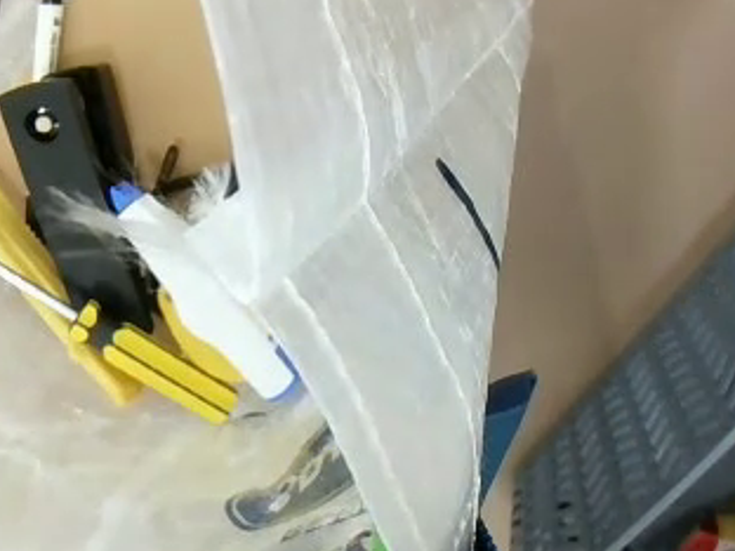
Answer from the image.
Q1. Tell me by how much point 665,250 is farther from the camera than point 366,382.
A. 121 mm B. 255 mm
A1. B.

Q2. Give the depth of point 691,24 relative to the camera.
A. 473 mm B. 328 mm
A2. B.

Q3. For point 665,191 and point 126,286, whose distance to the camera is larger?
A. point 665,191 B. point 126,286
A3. A.

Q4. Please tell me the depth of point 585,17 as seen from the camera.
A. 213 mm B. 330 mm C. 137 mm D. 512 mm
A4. B.

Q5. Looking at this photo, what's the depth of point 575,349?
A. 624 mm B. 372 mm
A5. B.

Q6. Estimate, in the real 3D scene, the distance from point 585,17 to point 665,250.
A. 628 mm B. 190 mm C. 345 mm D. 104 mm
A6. D.

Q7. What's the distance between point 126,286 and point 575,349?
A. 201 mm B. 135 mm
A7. A.

